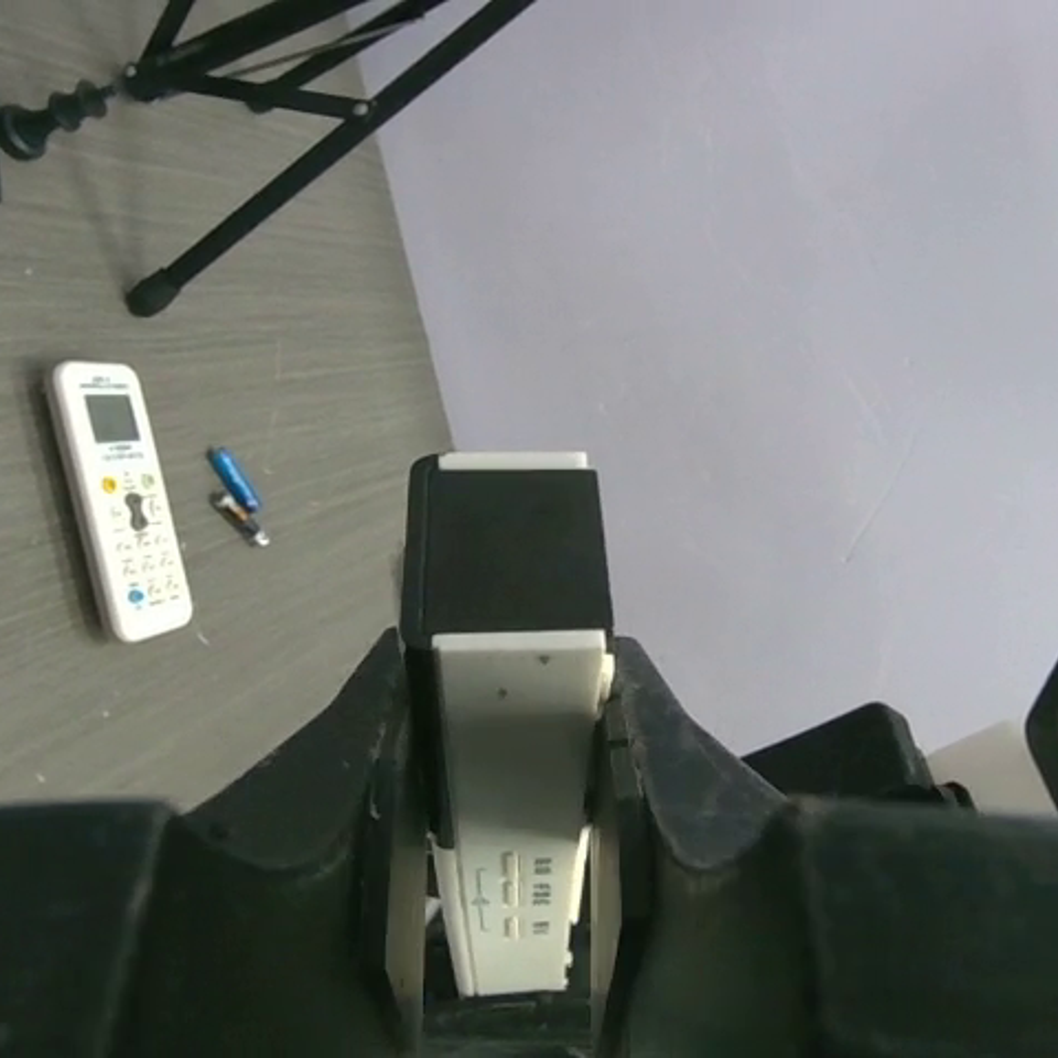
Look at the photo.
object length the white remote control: 0.132 metres.
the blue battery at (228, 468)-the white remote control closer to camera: The white remote control.
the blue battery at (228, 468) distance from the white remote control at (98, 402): 0.110 metres.
